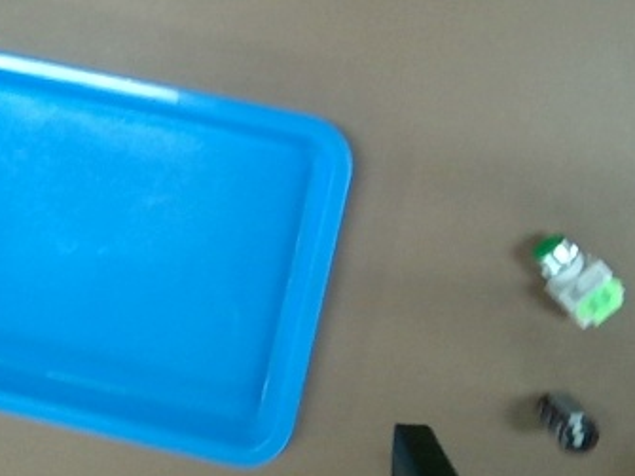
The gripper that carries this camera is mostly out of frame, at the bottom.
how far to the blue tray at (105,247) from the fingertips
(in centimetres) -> 40.7cm
